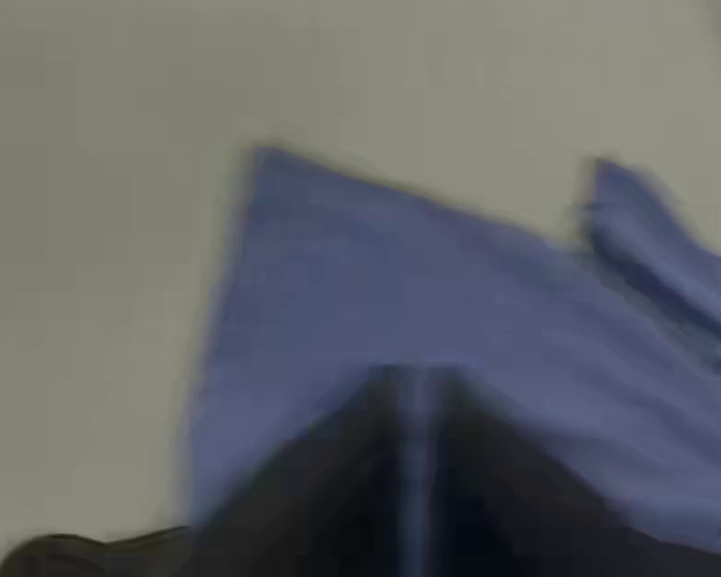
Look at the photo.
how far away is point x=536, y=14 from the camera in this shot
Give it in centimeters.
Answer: approximately 50.8 cm
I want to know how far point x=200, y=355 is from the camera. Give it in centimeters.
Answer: approximately 27.6 cm
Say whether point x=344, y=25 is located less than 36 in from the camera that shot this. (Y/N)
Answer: Y
